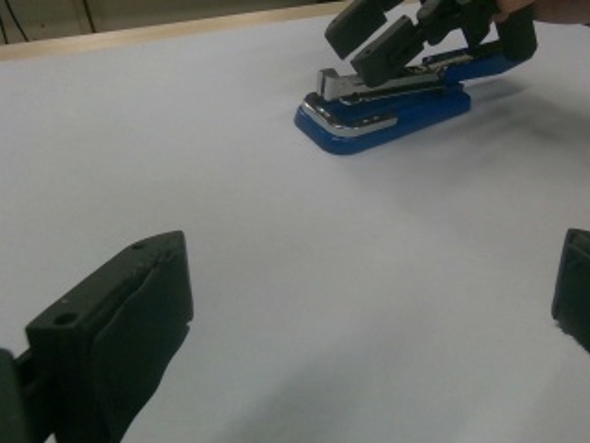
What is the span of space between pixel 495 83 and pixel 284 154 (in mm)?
217

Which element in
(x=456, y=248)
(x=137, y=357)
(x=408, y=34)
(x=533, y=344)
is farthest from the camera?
(x=408, y=34)

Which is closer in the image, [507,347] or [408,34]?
[507,347]

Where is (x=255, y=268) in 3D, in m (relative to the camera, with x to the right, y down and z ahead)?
(-0.017, 0.021, 0.182)

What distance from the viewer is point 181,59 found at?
1.111ft

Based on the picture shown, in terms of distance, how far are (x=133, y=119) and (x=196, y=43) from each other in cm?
13.3

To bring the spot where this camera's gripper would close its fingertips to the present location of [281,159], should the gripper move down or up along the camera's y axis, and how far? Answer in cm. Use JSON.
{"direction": "up", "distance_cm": 4.5}

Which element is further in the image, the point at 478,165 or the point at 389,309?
the point at 478,165

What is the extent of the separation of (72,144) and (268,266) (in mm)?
149

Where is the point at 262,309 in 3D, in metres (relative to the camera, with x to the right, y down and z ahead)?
(-0.013, 0.036, 0.167)

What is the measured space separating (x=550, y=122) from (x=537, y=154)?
0.182ft

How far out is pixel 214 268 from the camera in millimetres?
182

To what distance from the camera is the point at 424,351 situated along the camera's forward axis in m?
0.154

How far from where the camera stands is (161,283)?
82mm

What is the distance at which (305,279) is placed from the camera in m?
0.178

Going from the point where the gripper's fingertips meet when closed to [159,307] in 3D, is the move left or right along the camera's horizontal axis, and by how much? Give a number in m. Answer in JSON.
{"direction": "left", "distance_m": 0.046}

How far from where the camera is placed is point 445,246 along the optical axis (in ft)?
0.640

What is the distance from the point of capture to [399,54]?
0.779 ft

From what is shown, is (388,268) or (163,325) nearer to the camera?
(163,325)

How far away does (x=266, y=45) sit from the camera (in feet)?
1.220

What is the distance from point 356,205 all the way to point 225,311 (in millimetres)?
91

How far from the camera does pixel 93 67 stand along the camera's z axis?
1.051 feet

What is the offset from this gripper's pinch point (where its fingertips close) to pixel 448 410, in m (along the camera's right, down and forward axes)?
(0.035, 0.060, 0.025)

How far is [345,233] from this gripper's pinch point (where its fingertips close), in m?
0.088

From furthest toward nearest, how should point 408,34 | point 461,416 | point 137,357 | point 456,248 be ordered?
point 408,34 > point 456,248 > point 461,416 > point 137,357

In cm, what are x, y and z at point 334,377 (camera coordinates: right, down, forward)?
(1.5, 5.7, 14.6)

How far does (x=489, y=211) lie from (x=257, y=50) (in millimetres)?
251
